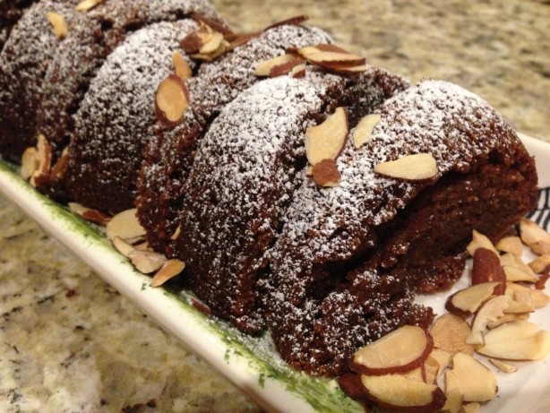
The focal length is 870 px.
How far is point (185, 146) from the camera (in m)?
0.25
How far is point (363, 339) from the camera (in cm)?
22.8
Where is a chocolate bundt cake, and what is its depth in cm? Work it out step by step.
Location: (391, 226)
Edge pixels: (279, 349), (496, 113)
Size in pixels = √((496 - 279)² + (349 - 113)²) = 321 px
Physical size ≈ 8.5 cm
Distance from the camera = focal length · physical size / size in pixels = 870 · 8.5 / 321 = 23.0 cm
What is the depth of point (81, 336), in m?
0.26
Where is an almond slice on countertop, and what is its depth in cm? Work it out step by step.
Location: (394, 352)
Edge pixels: (350, 366), (433, 339)
Size in pixels = √((433 - 350)² + (366 - 339)²) = 87 px
Physical size ≈ 2.2 cm
Distance from the camera = focal length · physical size / size in pixels = 870 · 2.2 / 87 = 22.0 cm
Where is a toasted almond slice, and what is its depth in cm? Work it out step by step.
Location: (403, 392)
Edge pixels: (361, 382), (444, 401)
Size in pixels = √((444 - 361)² + (401 - 382)²) = 85 px
Physical size ≈ 2.1 cm
Distance from the camera = focal length · physical size / size in pixels = 870 · 2.1 / 85 = 21.5 cm
